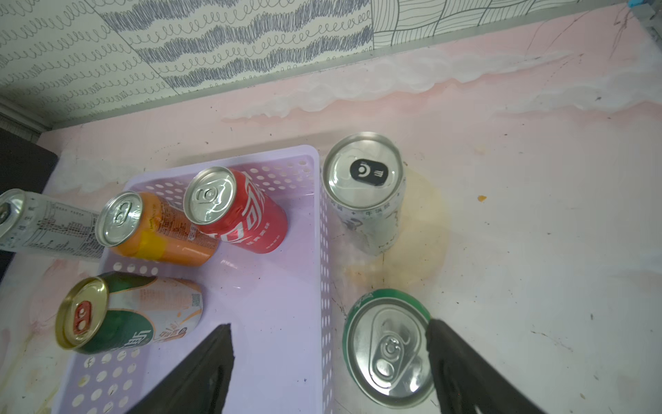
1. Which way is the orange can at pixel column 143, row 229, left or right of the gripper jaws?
Left for the orange can at pixel column 143, row 229.
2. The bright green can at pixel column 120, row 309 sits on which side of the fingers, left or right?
For the bright green can at pixel column 120, row 309, it's left.
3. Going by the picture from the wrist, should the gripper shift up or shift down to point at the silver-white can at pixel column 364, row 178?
Up, in the camera frame.
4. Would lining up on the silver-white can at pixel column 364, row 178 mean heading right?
yes
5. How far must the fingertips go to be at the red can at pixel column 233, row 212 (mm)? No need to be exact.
Approximately 148 mm.
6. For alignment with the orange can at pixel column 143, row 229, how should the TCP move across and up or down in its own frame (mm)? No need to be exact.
Aligning the claw with the orange can at pixel column 143, row 229 in the end effector's frame takes 181 mm left and 35 mm down.
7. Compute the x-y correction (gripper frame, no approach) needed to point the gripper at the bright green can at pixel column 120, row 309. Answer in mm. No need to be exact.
To center the bright green can at pixel column 120, row 309 on the tool axis, the gripper moves 184 mm left and 82 mm down.
